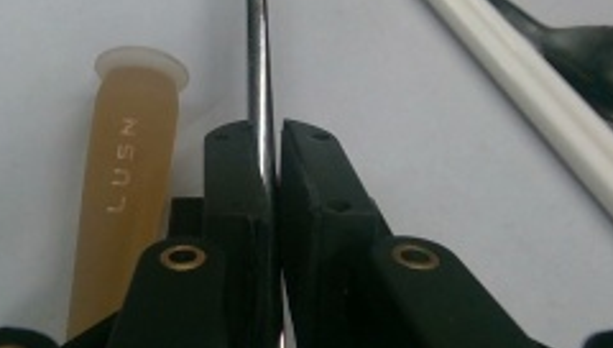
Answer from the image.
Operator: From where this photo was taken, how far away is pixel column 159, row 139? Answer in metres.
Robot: Its depth is about 0.113 metres.
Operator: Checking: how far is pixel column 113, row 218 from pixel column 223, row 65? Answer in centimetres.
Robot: The distance is about 5.4 centimetres.
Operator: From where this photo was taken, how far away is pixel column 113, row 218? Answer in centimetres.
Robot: 10.3 centimetres, roughly.
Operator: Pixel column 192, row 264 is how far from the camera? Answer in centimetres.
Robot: Roughly 6.8 centimetres from the viewpoint.
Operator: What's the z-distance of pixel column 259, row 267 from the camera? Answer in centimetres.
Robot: Estimated at 8.0 centimetres.
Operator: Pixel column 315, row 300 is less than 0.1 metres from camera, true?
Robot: yes
